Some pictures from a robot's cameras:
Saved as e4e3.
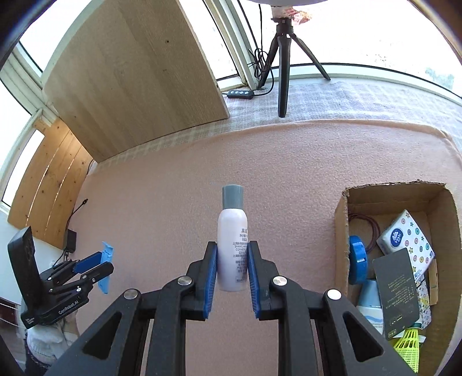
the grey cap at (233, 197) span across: 0.014 m
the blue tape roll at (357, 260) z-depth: 0.119 m
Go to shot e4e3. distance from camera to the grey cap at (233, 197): 0.121 m
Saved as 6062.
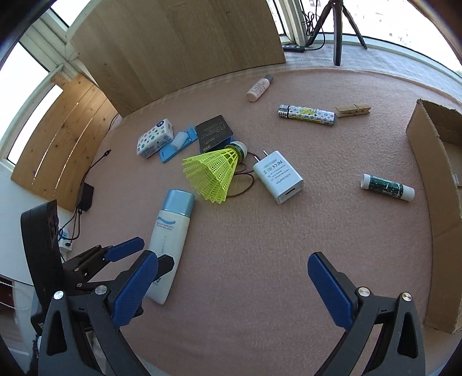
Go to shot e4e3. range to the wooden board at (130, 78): 0.272 m
